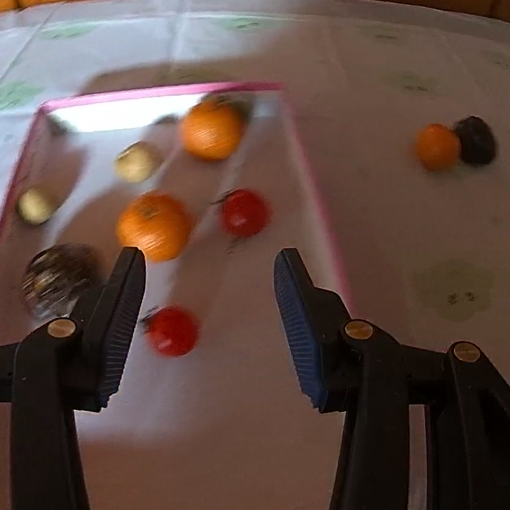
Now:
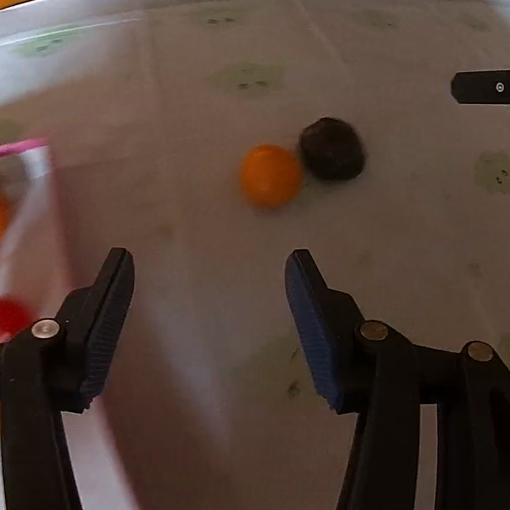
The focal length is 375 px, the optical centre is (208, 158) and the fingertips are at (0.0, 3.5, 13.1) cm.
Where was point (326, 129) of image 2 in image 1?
[473, 124]
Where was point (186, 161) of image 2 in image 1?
[374, 128]
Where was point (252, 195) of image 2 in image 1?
[425, 157]
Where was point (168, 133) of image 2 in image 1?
[359, 107]
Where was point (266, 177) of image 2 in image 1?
[437, 142]
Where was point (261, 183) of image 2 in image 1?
[434, 146]
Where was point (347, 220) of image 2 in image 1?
[484, 193]
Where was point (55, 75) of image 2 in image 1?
[258, 48]
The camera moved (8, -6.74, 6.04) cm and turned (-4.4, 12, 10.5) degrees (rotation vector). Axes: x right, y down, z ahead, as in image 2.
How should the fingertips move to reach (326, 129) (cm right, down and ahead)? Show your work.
In image 1: (473, 124)
Lens distortion: too large to triangulate
Depth by eye: about 23.4 cm
Right of the camera: about 7.6 cm
Down from the camera: about -1.9 cm
From the fingertips = (right, down, depth) - fingertips = (7.6, -1.9, 23.4) - (0.0, 3.5, 13.1) = (7.6, -5.4, 10.3) cm
Between the fingers? no
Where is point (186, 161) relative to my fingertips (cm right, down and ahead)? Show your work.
In image 1: (374, 128)
Lens distortion: too large to triangulate
Depth by eye: about 24.4 cm
Right of the camera = (x - centre x) * depth / focal length = (186 - 208) * 24.4 / 375 = -1.4 cm
Down from the camera = (y - centre y) * depth / focal length = (161 - 158) * 24.4 / 375 = 0.2 cm
From the fingertips = (right, down, depth) - fingertips = (-1.4, 0.2, 24.4) - (0.0, 3.5, 13.1) = (-1.4, -3.3, 11.3) cm
Between the fingers? no
